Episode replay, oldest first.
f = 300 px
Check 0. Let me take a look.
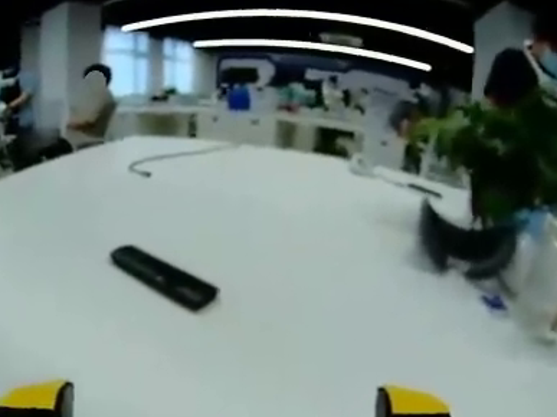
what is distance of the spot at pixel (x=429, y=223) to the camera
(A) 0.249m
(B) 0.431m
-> B
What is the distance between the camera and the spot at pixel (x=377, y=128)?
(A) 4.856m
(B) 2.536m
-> B
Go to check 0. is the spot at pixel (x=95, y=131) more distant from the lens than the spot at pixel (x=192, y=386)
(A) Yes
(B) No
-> A
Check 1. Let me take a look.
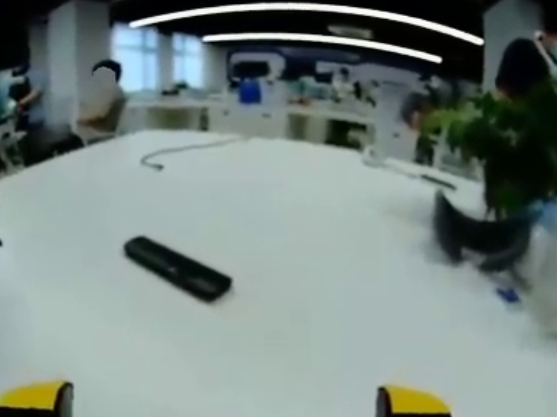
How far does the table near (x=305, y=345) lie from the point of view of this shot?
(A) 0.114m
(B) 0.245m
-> B
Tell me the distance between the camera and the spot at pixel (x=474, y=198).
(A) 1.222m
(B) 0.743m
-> B
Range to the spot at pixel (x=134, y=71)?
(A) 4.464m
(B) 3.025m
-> A
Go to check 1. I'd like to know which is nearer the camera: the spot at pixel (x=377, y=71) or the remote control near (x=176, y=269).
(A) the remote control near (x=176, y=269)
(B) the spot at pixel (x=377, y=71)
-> A
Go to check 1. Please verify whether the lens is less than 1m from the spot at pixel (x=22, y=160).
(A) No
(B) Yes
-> A
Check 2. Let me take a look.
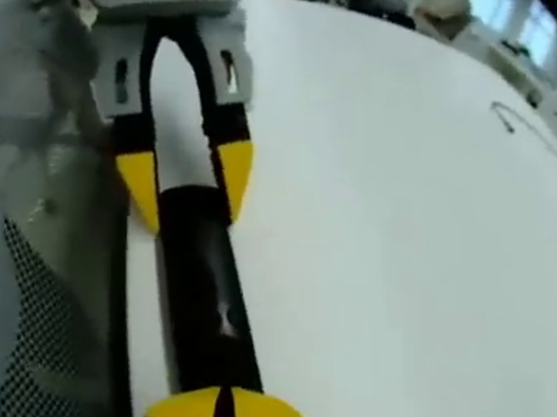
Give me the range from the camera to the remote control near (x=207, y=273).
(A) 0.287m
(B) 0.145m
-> B
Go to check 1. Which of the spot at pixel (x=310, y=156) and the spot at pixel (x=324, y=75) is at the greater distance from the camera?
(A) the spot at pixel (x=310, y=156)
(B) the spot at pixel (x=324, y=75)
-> B
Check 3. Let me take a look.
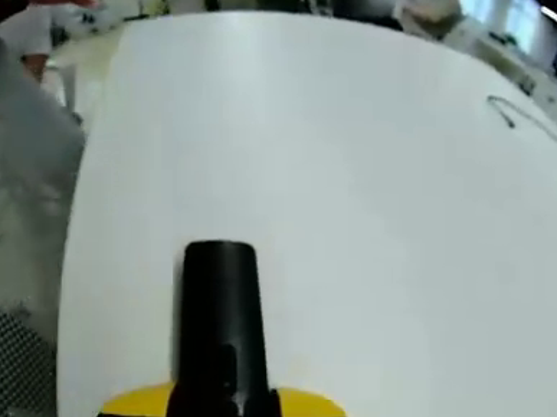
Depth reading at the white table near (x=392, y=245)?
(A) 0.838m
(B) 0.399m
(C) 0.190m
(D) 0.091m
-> C
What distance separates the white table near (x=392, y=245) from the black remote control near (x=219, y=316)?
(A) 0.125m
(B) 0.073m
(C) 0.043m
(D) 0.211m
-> A
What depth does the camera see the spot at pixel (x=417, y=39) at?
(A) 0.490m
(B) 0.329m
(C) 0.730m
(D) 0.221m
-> C
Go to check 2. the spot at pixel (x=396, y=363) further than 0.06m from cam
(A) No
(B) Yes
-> B
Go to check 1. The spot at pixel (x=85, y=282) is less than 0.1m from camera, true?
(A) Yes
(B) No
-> B
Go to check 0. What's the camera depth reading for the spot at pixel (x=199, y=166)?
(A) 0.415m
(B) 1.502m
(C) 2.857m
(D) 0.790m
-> D
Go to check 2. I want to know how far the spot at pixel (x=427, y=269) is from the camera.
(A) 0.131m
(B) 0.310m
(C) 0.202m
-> C
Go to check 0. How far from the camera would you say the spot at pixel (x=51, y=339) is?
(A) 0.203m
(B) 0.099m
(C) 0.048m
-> A
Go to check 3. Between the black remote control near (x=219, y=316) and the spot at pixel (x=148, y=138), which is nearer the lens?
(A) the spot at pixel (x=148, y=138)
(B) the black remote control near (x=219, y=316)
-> B
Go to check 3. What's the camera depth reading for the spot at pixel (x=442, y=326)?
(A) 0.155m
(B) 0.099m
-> A
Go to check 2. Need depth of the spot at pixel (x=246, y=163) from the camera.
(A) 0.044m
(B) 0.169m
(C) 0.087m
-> B
